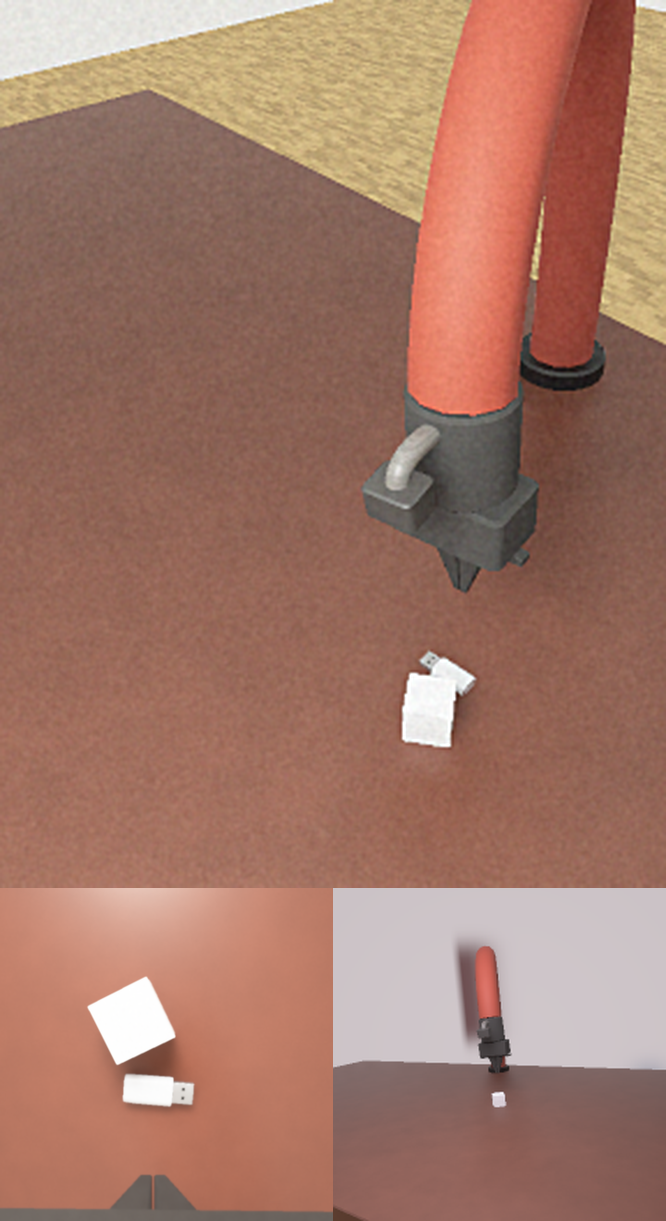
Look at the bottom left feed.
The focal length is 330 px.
Q1. So how far away from us is the surface at x=135, y=1014 in this picture?
A1. 15.9 centimetres

Q2. Identify whichever of the surface at x=26, y=1120 and the cube at x=132, y=1020 lies farther from the camera.
A2. The surface at x=26, y=1120

Q3. i need the depth for the USB stick at x=156, y=1091
A3. 18.7 centimetres

Q4. Is the camera more than 27 centimetres away from the surface at x=63, y=961? Answer yes or no.
A4. No

Q5. Can you tell how far the surface at x=205, y=944 is from the camera?
A5. 18.4 centimetres

Q6. Estimate how far from the lens the surface at x=122, y=1140 is.
A6. 20.1 centimetres

